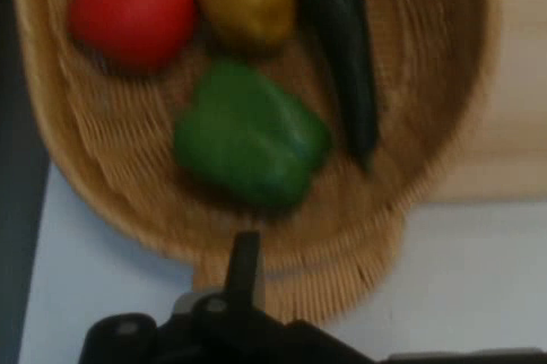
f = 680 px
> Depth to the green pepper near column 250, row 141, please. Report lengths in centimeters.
About 37.4 centimeters.
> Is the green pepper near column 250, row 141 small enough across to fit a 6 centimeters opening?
No
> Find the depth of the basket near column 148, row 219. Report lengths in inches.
Looks like 15.9 inches.
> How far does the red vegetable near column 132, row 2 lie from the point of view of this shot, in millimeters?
That's 395 millimeters.
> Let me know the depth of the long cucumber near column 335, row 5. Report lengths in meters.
The long cucumber near column 335, row 5 sits about 0.385 meters away.
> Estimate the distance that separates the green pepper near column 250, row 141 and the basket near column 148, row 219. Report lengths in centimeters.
About 8.2 centimeters apart.
